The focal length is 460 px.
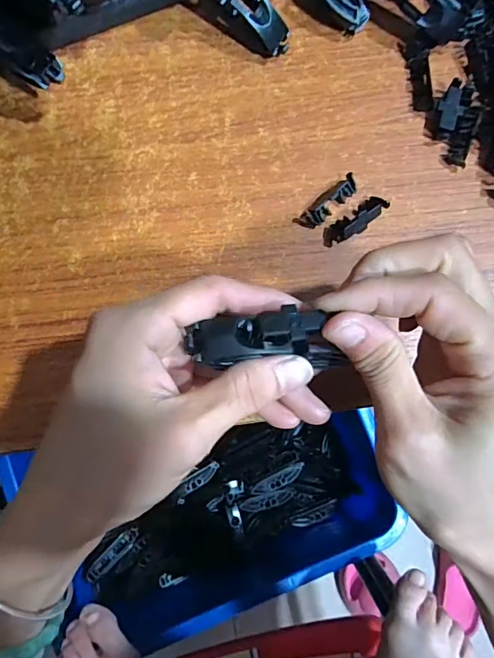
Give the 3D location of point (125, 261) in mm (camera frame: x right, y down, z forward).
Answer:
(-65, -36, 250)

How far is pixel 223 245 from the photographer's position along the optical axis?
25.3 cm

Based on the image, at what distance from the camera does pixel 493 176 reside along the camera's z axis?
0.265 m

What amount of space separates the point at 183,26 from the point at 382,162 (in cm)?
14.0

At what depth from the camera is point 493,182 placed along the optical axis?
10.32 inches

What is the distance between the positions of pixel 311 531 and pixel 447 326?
1.684ft

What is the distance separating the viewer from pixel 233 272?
25.1 centimetres

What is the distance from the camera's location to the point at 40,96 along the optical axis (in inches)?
10.20

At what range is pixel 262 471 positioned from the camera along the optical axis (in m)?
0.609

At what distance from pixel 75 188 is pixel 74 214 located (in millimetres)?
15

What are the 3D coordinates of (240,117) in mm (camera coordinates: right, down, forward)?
(-4, -120, 264)

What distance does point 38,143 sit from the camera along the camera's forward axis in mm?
256

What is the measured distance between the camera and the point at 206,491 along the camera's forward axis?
606 millimetres

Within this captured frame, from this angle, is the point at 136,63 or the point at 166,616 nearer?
the point at 136,63

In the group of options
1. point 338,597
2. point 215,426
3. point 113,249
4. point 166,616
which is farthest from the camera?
point 338,597

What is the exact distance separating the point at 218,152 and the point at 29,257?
11.8 centimetres

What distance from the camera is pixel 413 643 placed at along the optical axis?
39.7 cm

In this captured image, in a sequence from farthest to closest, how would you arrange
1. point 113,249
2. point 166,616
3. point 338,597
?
point 338,597 > point 166,616 > point 113,249

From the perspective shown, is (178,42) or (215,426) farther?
(178,42)

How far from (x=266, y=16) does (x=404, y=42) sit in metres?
0.085

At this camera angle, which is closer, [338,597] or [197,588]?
[197,588]

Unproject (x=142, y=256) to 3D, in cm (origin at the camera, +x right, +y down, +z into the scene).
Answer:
(-5.6, -3.9, 25.0)

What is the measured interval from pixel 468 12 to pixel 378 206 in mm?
123
